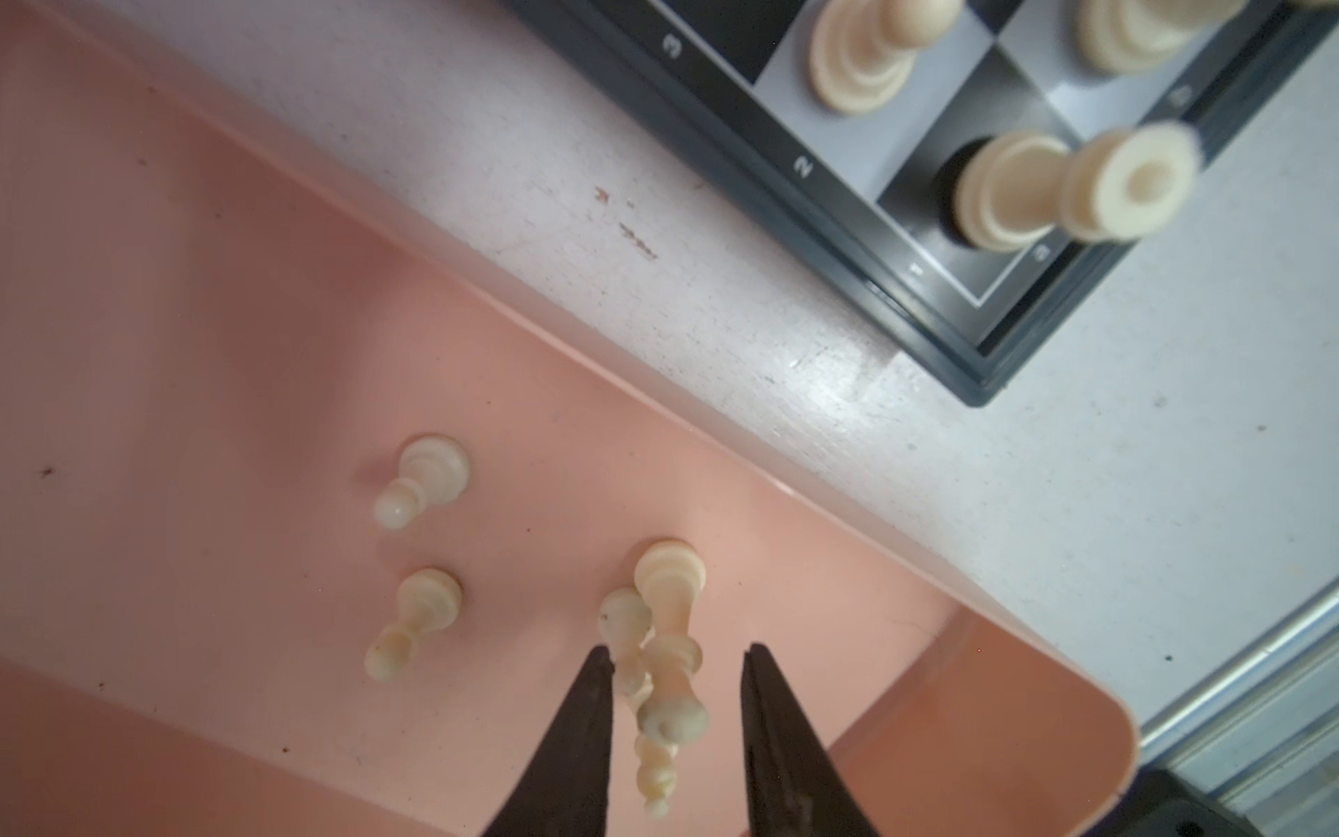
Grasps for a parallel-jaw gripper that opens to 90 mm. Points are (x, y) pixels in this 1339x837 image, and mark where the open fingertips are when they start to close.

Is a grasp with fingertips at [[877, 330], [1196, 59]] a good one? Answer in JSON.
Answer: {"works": true}

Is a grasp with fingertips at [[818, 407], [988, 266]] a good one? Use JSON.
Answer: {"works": false, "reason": "finger_hits_object"}

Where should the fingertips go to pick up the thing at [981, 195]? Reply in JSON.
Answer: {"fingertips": [[1005, 315], [1032, 52]]}

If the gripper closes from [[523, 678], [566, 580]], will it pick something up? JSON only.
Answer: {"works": false, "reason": "misses"}

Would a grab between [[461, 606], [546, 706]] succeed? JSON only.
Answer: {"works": false, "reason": "finger_hits_object"}

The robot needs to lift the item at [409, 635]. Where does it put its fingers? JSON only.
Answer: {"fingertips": [[338, 605], [521, 591]]}

